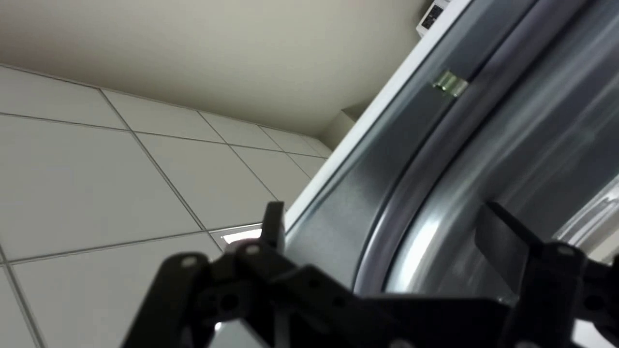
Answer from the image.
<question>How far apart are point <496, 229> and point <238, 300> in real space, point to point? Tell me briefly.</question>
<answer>Around 104 millimetres, point to point.</answer>
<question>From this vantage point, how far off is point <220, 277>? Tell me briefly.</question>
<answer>Approximately 111 millimetres.</answer>
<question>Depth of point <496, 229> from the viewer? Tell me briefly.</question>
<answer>Looks like 143 millimetres.</answer>
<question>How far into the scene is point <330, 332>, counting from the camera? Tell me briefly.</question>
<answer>It's 78 millimetres away.</answer>
